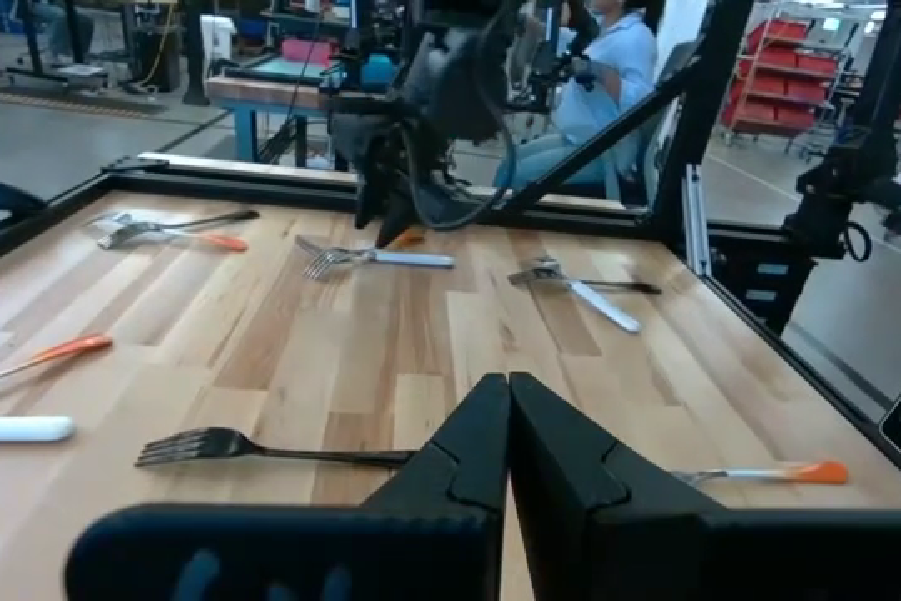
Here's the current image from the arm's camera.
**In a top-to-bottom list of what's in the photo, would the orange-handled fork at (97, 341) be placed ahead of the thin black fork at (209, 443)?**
Yes.

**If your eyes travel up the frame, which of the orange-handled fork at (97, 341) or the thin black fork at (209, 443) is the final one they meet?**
The orange-handled fork.

